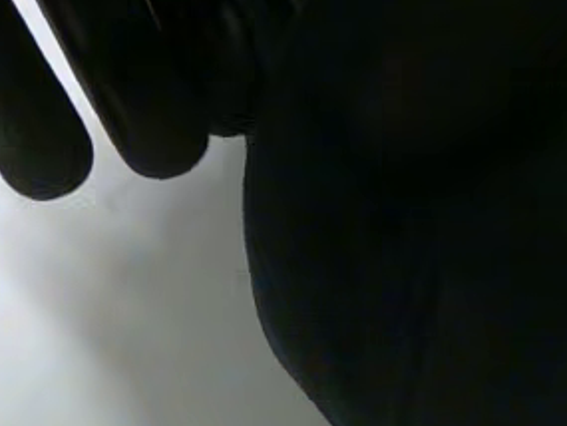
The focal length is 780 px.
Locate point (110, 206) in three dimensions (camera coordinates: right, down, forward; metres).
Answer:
(-0.044, -0.002, 0.199)

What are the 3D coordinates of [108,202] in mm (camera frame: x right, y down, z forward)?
(-45, -3, 200)

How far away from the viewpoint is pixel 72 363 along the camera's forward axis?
0.17m

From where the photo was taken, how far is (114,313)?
176 millimetres

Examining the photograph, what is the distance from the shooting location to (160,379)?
0.16m

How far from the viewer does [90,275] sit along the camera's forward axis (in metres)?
0.19

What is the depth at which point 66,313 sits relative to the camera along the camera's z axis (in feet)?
0.60

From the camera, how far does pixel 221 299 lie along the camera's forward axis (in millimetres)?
167

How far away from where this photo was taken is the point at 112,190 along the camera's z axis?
202mm

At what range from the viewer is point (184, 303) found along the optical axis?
17.0 centimetres

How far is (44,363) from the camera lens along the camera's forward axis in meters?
0.18
